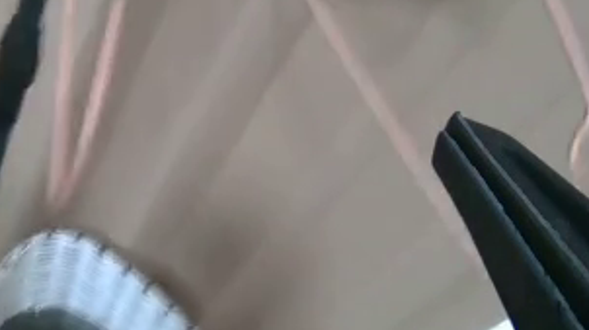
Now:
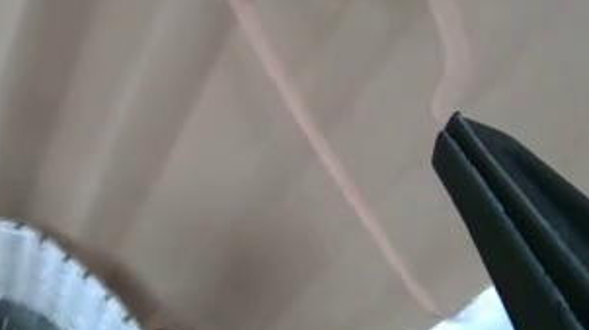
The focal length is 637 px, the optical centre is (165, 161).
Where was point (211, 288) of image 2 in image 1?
[254, 295]
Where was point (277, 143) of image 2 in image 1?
[334, 155]
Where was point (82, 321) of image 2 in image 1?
out of view
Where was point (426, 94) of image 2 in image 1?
[489, 110]
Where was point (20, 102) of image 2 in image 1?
[79, 112]
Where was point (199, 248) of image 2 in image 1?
[246, 257]
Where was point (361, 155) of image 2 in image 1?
[418, 168]
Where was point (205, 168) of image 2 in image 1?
[259, 179]
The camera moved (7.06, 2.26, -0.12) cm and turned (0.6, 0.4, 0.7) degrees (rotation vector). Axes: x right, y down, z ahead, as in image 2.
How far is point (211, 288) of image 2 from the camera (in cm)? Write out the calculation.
In image 1: (254, 295)
Lens distortion: small
Corrected for the turn = (254, 295) rotated by (-0.6, -0.4, -0.7) degrees = (251, 301)
Disparity in x = 251 - 211 = 40 px
Pixels from centre = 251 - 165 = 86 px
Depth = (focal length * move right - pixels from centre * move ahead) / disparity = (637 * 7.06 - 86 * (-0.12)) / 40 = (4497.22 - (-10.32)) / 40 = 4507.54 / 40 = 112.7 cm
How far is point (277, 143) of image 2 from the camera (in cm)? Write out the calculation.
In image 1: (334, 155)
Lens distortion: small
Corrected for the turn = (334, 155) rotated by (-0.6, -0.4, -0.7) degrees = (329, 160)
Disparity in x = 329 - 277 = 52 px
Pixels from centre = 329 - 165 = 164 px
Depth = (focal length * move right - pixels from centre * move ahead) / disparity = (637 * 7.06 - 164 * (-0.12)) / 52 = (4497.22 - (-19.68)) / 52 = 4516.9 / 52 = 86.9 cm
